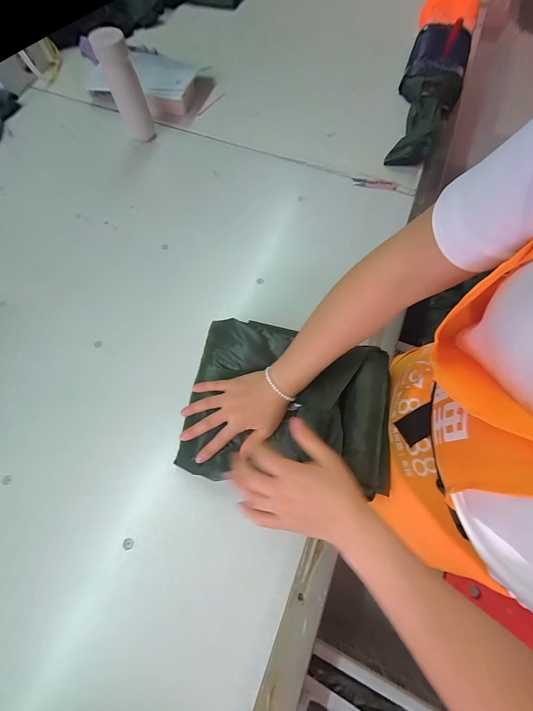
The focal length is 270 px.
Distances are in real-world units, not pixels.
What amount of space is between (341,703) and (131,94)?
4.761 ft

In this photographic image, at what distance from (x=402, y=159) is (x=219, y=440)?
0.751 m

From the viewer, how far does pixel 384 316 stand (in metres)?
0.312

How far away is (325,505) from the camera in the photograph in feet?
0.854

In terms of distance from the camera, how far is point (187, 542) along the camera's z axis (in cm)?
52.6

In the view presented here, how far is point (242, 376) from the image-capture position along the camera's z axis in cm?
40.1

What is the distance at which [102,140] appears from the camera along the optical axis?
2.214ft

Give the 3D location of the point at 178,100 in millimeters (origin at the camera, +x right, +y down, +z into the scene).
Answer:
(-217, -628, 660)

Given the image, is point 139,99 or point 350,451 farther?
point 139,99

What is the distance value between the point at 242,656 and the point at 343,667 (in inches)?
19.61

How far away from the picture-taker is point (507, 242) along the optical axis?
0.199m

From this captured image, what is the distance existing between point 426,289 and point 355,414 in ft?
0.537

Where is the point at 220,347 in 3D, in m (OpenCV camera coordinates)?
(-0.071, -0.013, 0.413)

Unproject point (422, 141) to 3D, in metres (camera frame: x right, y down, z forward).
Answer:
(0.379, -0.518, 0.648)

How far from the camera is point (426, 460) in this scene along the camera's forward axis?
12.08 inches

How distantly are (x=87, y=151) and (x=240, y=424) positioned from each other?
2.698 ft

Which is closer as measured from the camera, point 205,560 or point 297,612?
point 297,612

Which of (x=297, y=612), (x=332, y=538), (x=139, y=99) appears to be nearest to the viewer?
(x=332, y=538)

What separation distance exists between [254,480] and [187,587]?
36.4 centimetres

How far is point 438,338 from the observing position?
0.214 metres

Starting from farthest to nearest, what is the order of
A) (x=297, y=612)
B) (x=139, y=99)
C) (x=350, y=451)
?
(x=139, y=99) > (x=297, y=612) > (x=350, y=451)

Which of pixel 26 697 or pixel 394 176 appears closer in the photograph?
pixel 26 697

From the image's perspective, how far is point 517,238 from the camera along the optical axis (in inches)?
7.63
